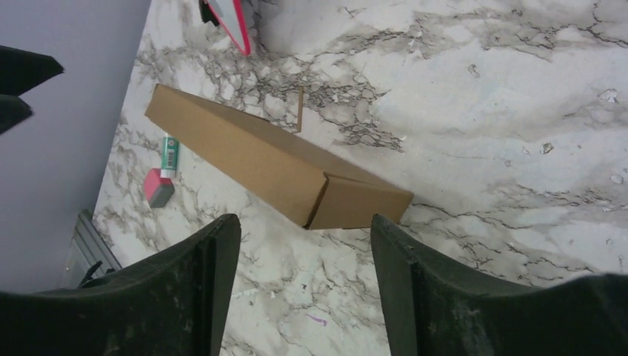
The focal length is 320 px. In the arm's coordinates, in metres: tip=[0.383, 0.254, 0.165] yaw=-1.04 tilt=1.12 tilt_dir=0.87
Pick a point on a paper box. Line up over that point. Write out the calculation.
Paper box: pixel (326, 193)
Going straight down, the gripper lands at: (413, 221)
Error right in the picture ~ 0.000 m
Error up in the picture ~ 0.014 m
Picture right, in the arm's axes = (cos(yaw), sin(yaw)) = (cos(-1.04), sin(-1.04)) = (0.506, -0.862)
Picture up, in the arm's axes = (-sin(yaw), cos(yaw)) = (0.862, 0.506)
Move = error right * picture right + error up * picture up = 0.000 * (0.506, -0.862) + 0.014 * (0.862, 0.506) = (0.012, 0.007) m
New position = tip + move = (0.383, 0.254) + (0.012, 0.007) = (0.395, 0.261) m
Distance to move = sqrt(0.012**2 + 0.007**2) = 0.014 m
Lined up to begin with (within 0.02 m)? 0.014 < 0.02, so yes
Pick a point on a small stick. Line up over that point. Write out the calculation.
Small stick: pixel (299, 115)
Going straight down, the gripper lands at: (413, 221)
Error right in the picture ~ -0.117 m
Error up in the picture ~ 0.116 m
Picture right, in the arm's axes = (cos(yaw), sin(yaw)) = (cos(-1.04), sin(-1.04)) = (0.506, -0.862)
Picture up, in the arm's axes = (-sin(yaw), cos(yaw)) = (0.862, 0.506)
Move = error right * picture right + error up * picture up = -0.117 * (0.506, -0.862) + 0.116 * (0.862, 0.506) = (0.041, 0.160) m
New position = tip + move = (0.383, 0.254) + (0.041, 0.160) = (0.424, 0.414) m
Distance to move = sqrt(0.041**2 + 0.160**2) = 0.165 m
Lined up to begin with (within 0.02 m)? 0.165 >= 0.02, so no
